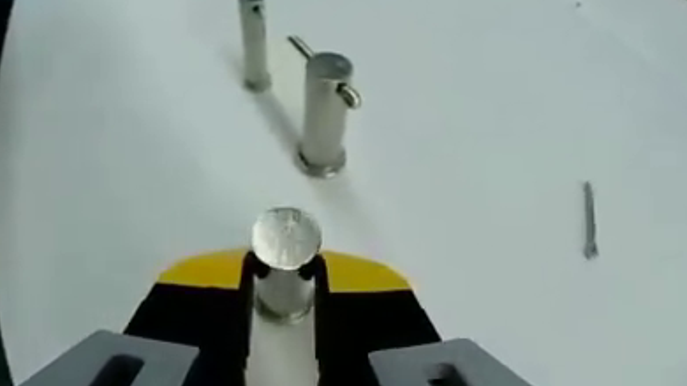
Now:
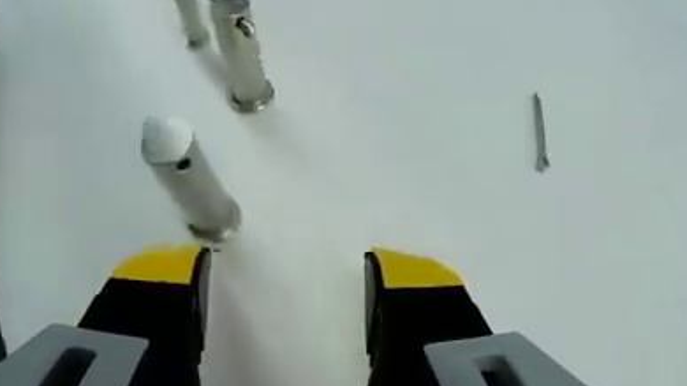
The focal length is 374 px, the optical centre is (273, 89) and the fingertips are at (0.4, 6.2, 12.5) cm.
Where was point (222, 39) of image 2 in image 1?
[310, 98]
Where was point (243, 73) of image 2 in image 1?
[319, 135]
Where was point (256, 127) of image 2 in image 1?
[326, 195]
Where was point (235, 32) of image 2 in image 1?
[331, 96]
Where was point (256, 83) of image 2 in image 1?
[330, 148]
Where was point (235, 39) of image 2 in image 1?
[327, 101]
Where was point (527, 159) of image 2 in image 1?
[575, 245]
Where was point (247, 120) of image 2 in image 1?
[316, 185]
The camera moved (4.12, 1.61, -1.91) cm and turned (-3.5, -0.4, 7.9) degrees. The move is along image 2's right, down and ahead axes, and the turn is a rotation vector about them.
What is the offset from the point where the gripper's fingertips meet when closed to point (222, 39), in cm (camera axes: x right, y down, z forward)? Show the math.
Match in image 1: (310, 98)
Lens distortion: small
Without the rotation = (310, 98) rotated by (3.5, 0.4, -7.9) degrees = (312, 70)
Parallax in x = 312 - 222 = 90 px
Pixels from centre = 312 - 273 = 39 px
Depth = (focal length * move right - pixels from centre * move ahead) / parallax = (374 * 4.12 - 39 * (-1.91)) / 90 = (1540.88 - (-74.49)) / 90 = 1615.37 / 90 = 17.9 cm
Right of the camera = (x - centre x) * depth / focal length = (222 - 273) * 17.9 / 374 = -2.4 cm
Down from the camera = (y - centre y) * depth / focal length = (39 - 89) * 17.9 / 374 = -2.4 cm
From the fingertips = (right, down, depth) - fingertips = (-2.4, -2.4, 17.9) - (0.4, 6.2, 12.5) = (-2.8, -8.6, 5.4) cm
If I closed now, would that point be between the fingertips? no
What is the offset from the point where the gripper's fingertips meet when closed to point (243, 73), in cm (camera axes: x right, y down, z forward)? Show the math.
Match in image 1: (319, 135)
Lens distortion: small
Without the rotation = (319, 135) rotated by (3.5, 0.4, -7.9) degrees = (326, 105)
Parallax in x = 326 - 243 = 83 px
Pixels from centre = 326 - 273 = 53 px
Depth = (focal length * move right - pixels from centre * move ahead) / parallax = (374 * 4.12 - 53 * (-1.91)) / 83 = (1540.88 - (-101.23)) / 83 = 1642.11 / 83 = 19.8 cm
Right of the camera = (x - centre x) * depth / focal length = (243 - 273) * 19.8 / 374 = -1.6 cm
Down from the camera = (y - centre y) * depth / focal length = (73 - 89) * 19.8 / 374 = -0.8 cm
From the fingertips = (right, down, depth) - fingertips = (-1.6, -0.8, 19.8) - (0.4, 6.2, 12.5) = (-2.0, -7.0, 7.3) cm
If I closed now, would that point be between the fingertips? no
